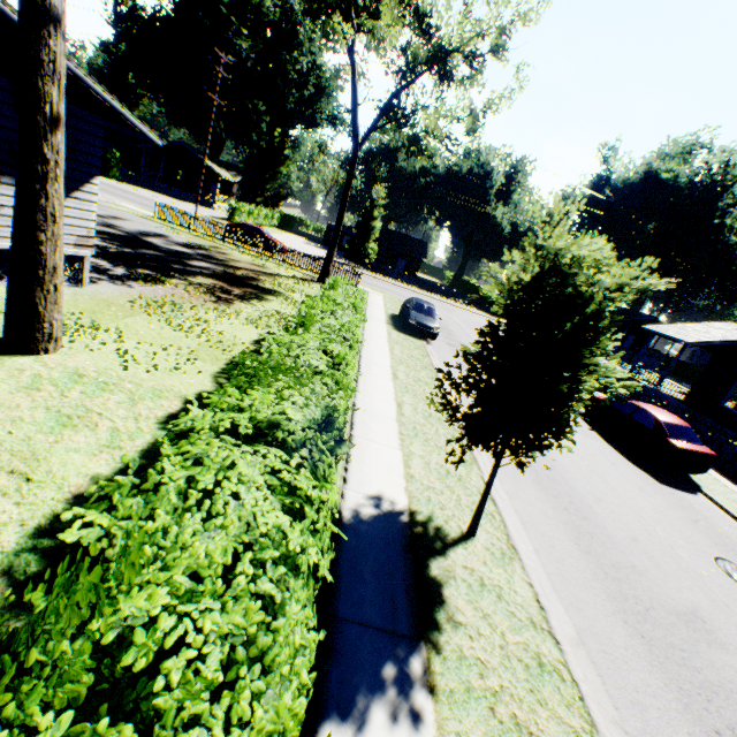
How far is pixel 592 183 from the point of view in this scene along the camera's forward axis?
71.4 m

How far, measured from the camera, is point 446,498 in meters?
6.96

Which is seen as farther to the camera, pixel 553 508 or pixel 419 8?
pixel 419 8

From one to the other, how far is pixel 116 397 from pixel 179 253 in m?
14.7

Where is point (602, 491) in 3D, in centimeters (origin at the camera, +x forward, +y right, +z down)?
(978, 622, 326)

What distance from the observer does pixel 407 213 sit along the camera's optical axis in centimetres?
7562

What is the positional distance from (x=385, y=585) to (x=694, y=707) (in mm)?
4298

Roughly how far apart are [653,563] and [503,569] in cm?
412

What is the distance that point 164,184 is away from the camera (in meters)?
48.9

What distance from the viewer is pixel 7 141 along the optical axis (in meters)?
8.02

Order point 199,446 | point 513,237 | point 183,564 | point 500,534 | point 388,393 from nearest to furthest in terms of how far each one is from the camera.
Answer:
point 183,564 → point 199,446 → point 500,534 → point 388,393 → point 513,237

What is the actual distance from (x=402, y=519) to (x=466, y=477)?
246cm

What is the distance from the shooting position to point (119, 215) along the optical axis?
22938 millimetres

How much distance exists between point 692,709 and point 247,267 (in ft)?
74.0

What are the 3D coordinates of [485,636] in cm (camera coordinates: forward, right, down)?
(457, 145, 332)

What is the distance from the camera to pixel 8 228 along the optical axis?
341 inches

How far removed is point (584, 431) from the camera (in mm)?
14133

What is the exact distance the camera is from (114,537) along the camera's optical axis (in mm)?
2223

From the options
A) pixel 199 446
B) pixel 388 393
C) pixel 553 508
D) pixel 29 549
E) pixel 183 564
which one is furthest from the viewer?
pixel 388 393

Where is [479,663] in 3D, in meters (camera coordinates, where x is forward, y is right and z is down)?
(4.22, 1.27, 3.38)

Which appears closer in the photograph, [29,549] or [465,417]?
[29,549]

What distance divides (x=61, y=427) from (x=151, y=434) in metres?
1.18

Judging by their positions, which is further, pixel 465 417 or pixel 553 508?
pixel 553 508
